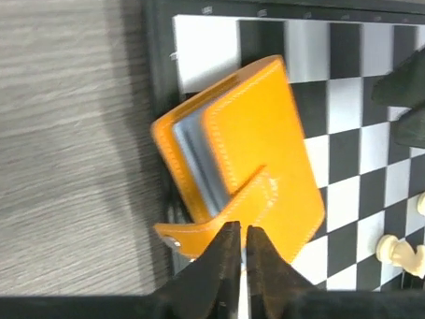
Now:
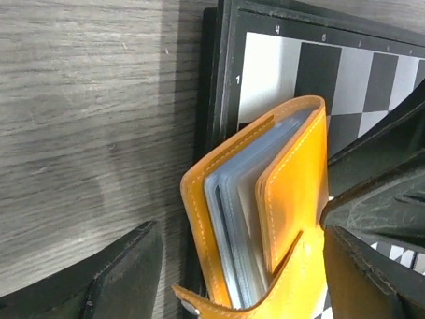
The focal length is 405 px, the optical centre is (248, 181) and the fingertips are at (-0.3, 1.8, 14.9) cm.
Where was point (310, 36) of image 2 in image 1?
[247, 13]
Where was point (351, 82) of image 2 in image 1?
[307, 52]
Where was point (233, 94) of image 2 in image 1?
[171, 69]
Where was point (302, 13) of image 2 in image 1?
out of view
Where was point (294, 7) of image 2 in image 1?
out of view
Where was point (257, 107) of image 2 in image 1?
[200, 79]
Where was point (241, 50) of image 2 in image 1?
[171, 31]
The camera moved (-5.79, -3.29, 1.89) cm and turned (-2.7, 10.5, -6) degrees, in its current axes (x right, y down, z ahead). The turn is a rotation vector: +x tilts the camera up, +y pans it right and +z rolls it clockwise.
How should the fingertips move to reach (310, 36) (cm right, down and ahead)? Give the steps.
In image 1: (247, 13)
Lens distortion: small
With the camera's turn undone = (247, 13) rotated by (2.7, -10.5, 6) degrees = (191, -15)
Disparity in x = 191 - 310 = -119 px
Pixels from centre = 191 - 248 = -57 px
Depth = (focal length × move right - pixels from centre × move ahead) / disparity = (405 × (-5.79) - (-57) × 1.89) / (-119) = (-2344.95 - (-107.73)) / (-119) = -2237.22 / (-119) = 18.8 cm
Right of the camera = (x - centre x) × depth / focal length = (310 - 248) × 18.8 / 405 = 2.9 cm
Down from the camera = (y - centre y) × depth / focal length = (36 - 181) × 18.8 / 405 = -6.7 cm
Offset = (right, down, depth) - fingertips = (2.9, -6.7, 18.8) - (-0.3, 1.8, 14.9) = (3.2, -8.5, 3.9) cm
Between the fingers? no
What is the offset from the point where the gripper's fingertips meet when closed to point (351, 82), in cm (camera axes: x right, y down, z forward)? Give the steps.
In image 1: (307, 52)
Lens distortion: small
With the camera's turn undone = (307, 52) rotated by (2.7, -10.5, 6) degrees = (247, 36)
Disparity in x = 247 - 351 = -104 px
Pixels from centre = 247 - 248 = -1 px
Depth = (focal length × move right - pixels from centre × move ahead) / disparity = (405 × (-5.79) - (-1) × 1.89) / (-104) = (-2344.95 - (-1.89)) / (-104) = -2343.06 / (-104) = 22.5 cm
Right of the camera = (x - centre x) × depth / focal length = (351 - 248) × 22.5 / 405 = 5.7 cm
Down from the camera = (y - centre y) × depth / focal length = (82 - 181) × 22.5 / 405 = -5.5 cm
Offset = (right, down, depth) - fingertips = (5.7, -5.5, 22.5) - (-0.3, 1.8, 14.9) = (6.0, -7.3, 7.6) cm
Between the fingers? no
